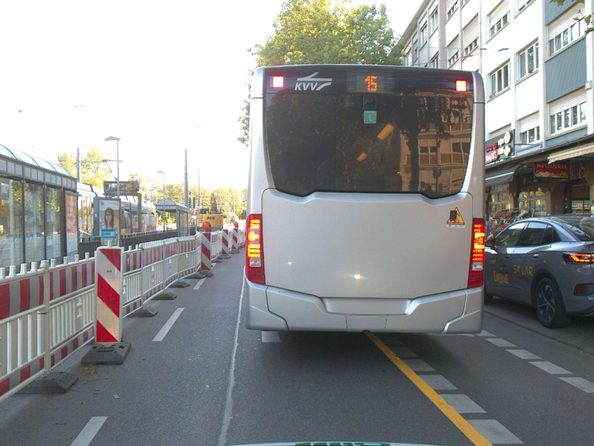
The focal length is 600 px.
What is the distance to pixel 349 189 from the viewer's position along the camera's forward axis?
6.09m

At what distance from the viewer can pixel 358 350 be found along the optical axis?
698 cm

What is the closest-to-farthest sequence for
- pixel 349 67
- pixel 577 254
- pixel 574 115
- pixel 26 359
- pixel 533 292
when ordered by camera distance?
pixel 26 359 < pixel 349 67 < pixel 577 254 < pixel 533 292 < pixel 574 115

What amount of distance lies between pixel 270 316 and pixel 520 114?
2258 centimetres

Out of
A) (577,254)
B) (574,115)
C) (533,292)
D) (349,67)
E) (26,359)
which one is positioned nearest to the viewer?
(26,359)

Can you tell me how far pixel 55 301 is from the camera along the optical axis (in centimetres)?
565

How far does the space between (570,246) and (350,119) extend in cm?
434

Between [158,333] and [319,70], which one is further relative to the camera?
[158,333]

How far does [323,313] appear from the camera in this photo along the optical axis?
239 inches

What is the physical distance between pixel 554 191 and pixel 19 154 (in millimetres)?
18273

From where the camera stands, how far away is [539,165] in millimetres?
20180

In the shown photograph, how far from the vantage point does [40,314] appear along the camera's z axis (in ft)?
17.4

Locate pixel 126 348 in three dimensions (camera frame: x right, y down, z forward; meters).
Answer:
(-1.94, 1.36, 6.88)

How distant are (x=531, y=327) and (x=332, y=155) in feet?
15.9

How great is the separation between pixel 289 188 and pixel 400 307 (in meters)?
1.61

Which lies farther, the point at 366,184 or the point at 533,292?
the point at 533,292

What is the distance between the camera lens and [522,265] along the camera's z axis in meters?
9.69

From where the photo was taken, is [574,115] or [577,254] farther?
[574,115]

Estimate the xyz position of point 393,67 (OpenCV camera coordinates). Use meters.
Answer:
(0.98, -1.51, 6.09)

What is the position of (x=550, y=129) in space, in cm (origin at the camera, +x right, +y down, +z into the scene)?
(961, -337, 2250)

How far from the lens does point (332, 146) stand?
6.02 m

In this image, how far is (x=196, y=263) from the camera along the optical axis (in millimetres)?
16347

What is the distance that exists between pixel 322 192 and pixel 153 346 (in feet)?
8.98
